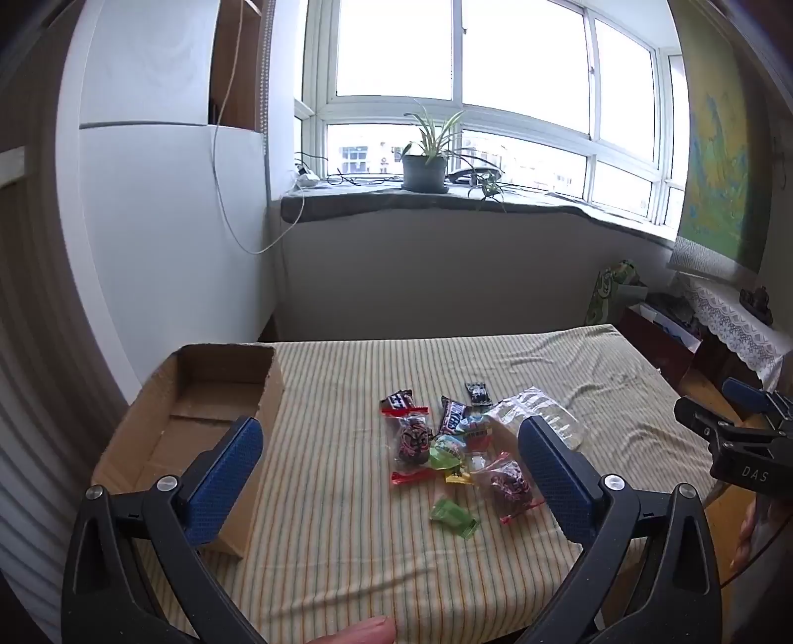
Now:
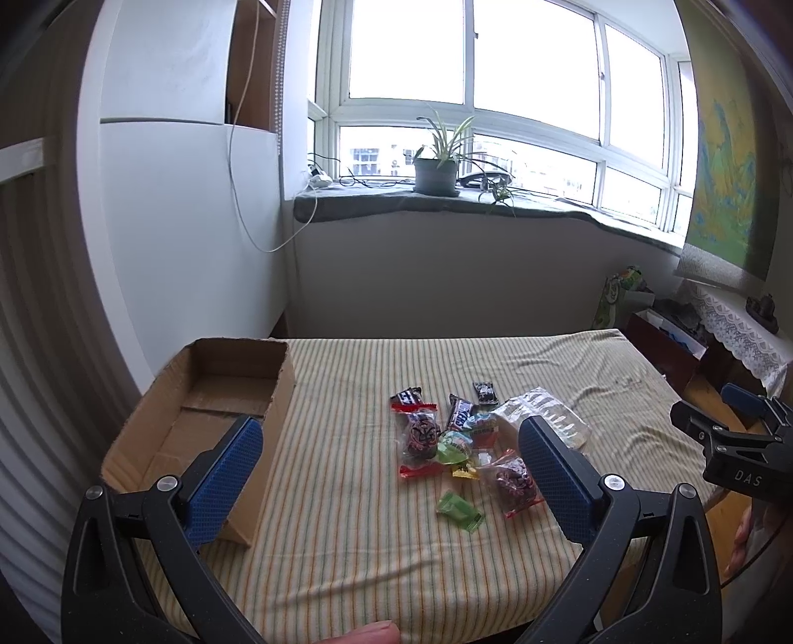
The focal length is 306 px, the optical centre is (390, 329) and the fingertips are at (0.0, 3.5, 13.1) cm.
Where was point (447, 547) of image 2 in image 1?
[442, 554]
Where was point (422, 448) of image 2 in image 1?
[414, 454]
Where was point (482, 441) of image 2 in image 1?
[475, 444]
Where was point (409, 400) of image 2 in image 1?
[399, 403]
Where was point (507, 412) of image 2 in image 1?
[501, 413]
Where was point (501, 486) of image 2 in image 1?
[496, 491]
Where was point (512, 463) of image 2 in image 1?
[506, 467]
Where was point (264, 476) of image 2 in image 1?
[255, 485]
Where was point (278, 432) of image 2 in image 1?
[267, 439]
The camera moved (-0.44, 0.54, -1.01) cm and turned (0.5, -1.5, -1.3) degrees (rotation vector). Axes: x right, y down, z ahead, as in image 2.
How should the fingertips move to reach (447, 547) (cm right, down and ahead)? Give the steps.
In image 1: (442, 554)
Lens distortion: too large to triangulate
Depth ≈ 21.7 cm
Right of the camera ≈ 5.0 cm
Down from the camera ≈ 19.2 cm
Offset = (right, down, depth) - fingertips = (5.0, 19.2, 21.7) - (0.0, 3.5, 13.1) = (5.0, 15.7, 8.6) cm
Is that point where the fingertips would close? no
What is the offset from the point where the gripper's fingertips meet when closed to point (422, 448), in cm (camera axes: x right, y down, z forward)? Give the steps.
In image 1: (414, 454)
Lens distortion: small
Without the rotation = (414, 454) rotated by (-0.5, 1.5, 1.3) degrees = (419, 458)
Parallax in y = 458 - 448 = 10 px
Pixels from centre = 458 - 329 = 129 px
Depth = (focal length × move down - pixels from centre × move ahead) / parallax = (306 × 0.54 - 129 × (-1.01)) / 10 = (165.24 - (-130.29)) / 10 = 295.53 / 10 = 29.6 cm
Right of the camera ≈ 3.3 cm
Down from the camera ≈ 12.1 cm
Offset = (right, down, depth) - fingertips = (3.3, 12.1, 29.6) - (0.0, 3.5, 13.1) = (3.3, 8.6, 16.5) cm
Is that point where the fingertips would close? no
